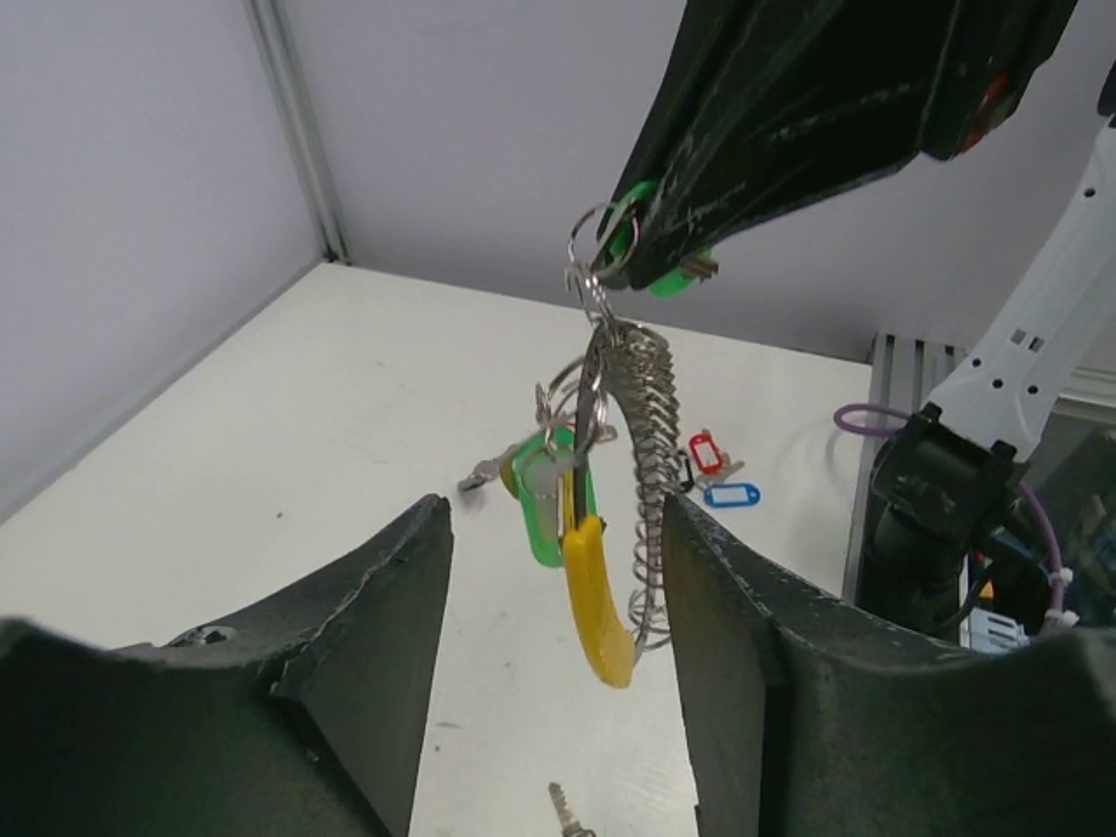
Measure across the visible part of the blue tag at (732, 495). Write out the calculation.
Physical span: about 4.8 cm
Edges: (703, 495), (759, 495)
Span in pixels = 759 - 703 = 56 px
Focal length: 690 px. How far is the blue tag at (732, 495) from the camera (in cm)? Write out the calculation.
Distance = focal length * physical span / span in pixels = 690 * 4.8 / 56 = 59.1 cm
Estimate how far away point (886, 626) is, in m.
0.081
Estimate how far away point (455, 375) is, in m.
0.730
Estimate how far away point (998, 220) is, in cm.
63.1
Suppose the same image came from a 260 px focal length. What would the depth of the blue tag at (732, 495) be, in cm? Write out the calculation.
Distance = focal length * physical span / span in pixels = 260 * 4.8 / 56 = 22.3 cm
